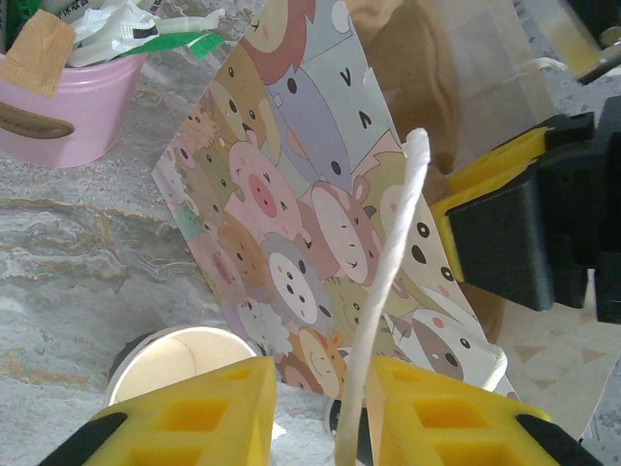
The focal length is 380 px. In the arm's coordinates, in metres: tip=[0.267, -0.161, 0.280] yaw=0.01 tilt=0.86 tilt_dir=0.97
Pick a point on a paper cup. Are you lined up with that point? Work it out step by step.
Paper cup: pixel (162, 358)
Where the gripper would land, going straight down: (141, 335)
Gap right in the image: about 0.014 m
Gap up in the image: about -0.017 m
Image right, in the arm's axes = (cos(yaw), sin(yaw)) = (cos(0.01), sin(0.01)) = (1.000, 0.010)
Image up, in the arm's axes = (-sin(yaw), cos(yaw)) = (-0.010, 1.000)
Move = gap right * image right + gap up * image up = 0.014 * (1.000, 0.010) + (-0.017) * (-0.010, 1.000) = (0.014, -0.017) m
Target = tip + move = (0.267, -0.161) + (0.014, -0.017) = (0.281, -0.178) m
Length of the move = sqrt(0.014^2 + (-0.017)^2) = 0.022 m
Lined up (within 0.02 m)? 0.022 >= 0.02, so no
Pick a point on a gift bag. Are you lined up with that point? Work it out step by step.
Gift bag: pixel (278, 177)
Where the gripper would land, going straight down: (141, 335)
Gap right in the image: about 0.026 m
Gap up in the image: about 0.082 m
Image right, in the arm's axes = (cos(yaw), sin(yaw)) = (cos(0.01), sin(0.01)) = (1.000, 0.010)
Image up, in the arm's axes = (-sin(yaw), cos(yaw)) = (-0.010, 1.000)
Move = gap right * image right + gap up * image up = 0.026 * (1.000, 0.010) + 0.082 * (-0.010, 1.000) = (0.025, 0.082) m
Target = tip + move = (0.267, -0.161) + (0.025, 0.082) = (0.292, -0.079) m
Length of the move = sqrt(0.025^2 + 0.082^2) = 0.086 m
Lined up (within 0.02 m)? 0.086 >= 0.02, so no
